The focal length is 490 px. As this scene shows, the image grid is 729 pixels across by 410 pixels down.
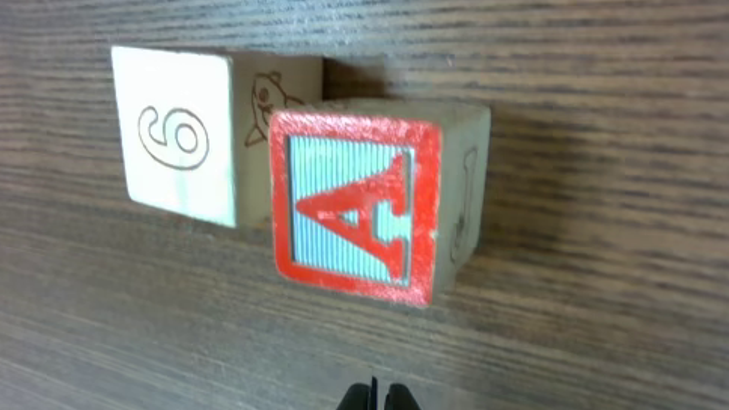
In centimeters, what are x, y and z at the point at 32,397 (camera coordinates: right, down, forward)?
(-14.5, 8.4, 21.2)

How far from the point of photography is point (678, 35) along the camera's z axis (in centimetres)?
7.7

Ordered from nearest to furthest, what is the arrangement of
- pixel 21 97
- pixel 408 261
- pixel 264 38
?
pixel 408 261 → pixel 264 38 → pixel 21 97

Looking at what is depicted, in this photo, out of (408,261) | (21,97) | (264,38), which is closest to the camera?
(408,261)

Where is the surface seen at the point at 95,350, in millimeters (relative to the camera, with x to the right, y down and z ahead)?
(-98, 53, 178)

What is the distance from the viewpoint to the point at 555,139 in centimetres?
8.9

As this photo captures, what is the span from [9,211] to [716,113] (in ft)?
0.695

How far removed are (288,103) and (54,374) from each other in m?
0.174

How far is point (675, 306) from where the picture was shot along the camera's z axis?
0.087 metres

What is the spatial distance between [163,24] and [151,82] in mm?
43

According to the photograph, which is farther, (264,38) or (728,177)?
(264,38)

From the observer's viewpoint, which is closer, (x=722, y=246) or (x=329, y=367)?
(x=722, y=246)

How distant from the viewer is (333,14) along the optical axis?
0.337 feet

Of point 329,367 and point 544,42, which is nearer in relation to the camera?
point 544,42

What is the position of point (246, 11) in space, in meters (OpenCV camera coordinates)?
(-0.026, -0.043, 0.112)

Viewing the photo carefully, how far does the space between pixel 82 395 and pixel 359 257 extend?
172 millimetres

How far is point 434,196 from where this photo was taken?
0.072 metres

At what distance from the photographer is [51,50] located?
0.146 meters

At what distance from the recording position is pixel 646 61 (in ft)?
0.261

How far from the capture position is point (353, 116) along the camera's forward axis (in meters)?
0.074

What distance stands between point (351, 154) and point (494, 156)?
0.034m

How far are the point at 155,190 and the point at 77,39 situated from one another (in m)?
0.072

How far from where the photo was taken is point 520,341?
102mm
